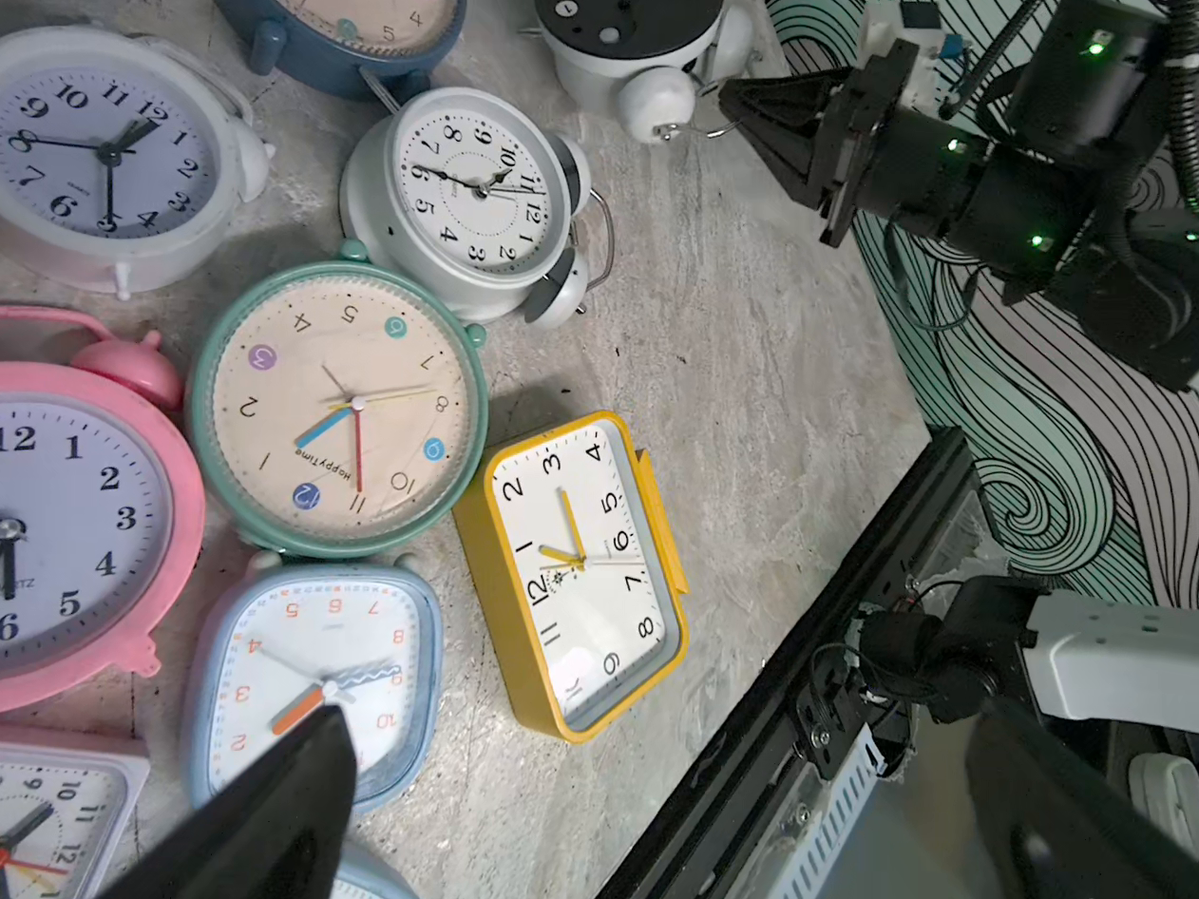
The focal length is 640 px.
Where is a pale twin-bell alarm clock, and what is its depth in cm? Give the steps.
Location: (107, 146)
Edges: (15, 258), (173, 44)
Size in the image = sqrt((173 - 15)^2 + (258 - 44)^2) = 266 px
Actual size: about 10.0 cm
Depth = focal length * actual size / size in the image = 640 * 10.0 / 266 = 24.1 cm
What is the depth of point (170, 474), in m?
0.24
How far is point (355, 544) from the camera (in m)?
0.28
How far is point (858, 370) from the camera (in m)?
0.62
